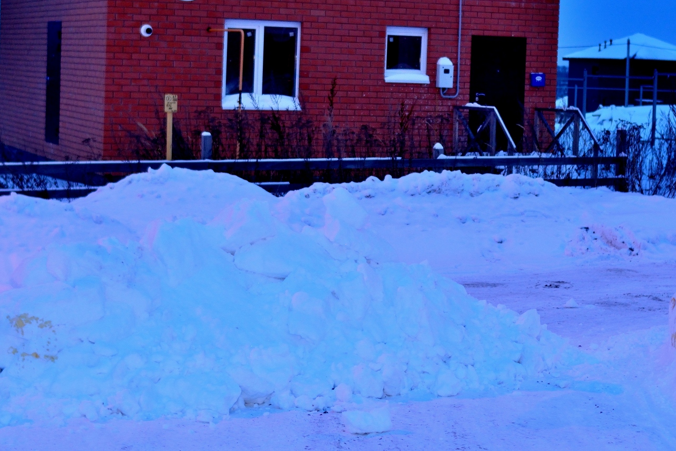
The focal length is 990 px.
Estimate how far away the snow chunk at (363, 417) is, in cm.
507.8
